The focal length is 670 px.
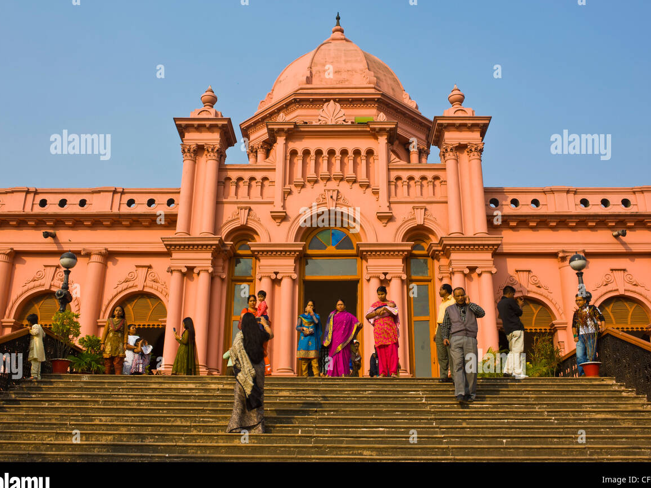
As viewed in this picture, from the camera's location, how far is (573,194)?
76.1 ft

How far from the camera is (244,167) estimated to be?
871 inches

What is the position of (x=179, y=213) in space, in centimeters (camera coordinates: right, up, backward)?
(-461, 98, -2108)

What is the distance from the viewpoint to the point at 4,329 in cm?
2246

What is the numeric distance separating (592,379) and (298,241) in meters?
10.3

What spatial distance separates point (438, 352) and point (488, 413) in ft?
5.67

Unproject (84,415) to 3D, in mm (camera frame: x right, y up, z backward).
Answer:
(-4003, -2855, -11103)

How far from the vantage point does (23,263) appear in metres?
23.2

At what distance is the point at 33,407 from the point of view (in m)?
11.7

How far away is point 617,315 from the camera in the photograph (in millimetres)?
21923

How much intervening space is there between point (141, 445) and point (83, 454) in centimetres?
78

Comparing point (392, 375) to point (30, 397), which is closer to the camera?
point (30, 397)

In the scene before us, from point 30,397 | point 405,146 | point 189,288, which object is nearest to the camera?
point 30,397

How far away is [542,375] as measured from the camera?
1629 centimetres

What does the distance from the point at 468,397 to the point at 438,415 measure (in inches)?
34.5

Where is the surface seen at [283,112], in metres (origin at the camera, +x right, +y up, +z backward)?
(-1.69, 5.39, -27.22)

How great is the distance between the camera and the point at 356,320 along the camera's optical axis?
50.4 feet

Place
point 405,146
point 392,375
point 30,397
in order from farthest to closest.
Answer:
point 405,146 → point 392,375 → point 30,397

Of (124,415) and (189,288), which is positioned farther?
(189,288)

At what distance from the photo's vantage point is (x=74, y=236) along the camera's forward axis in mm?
23134

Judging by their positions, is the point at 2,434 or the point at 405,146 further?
the point at 405,146

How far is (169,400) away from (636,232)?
683 inches

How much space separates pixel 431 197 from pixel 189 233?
25.8 feet
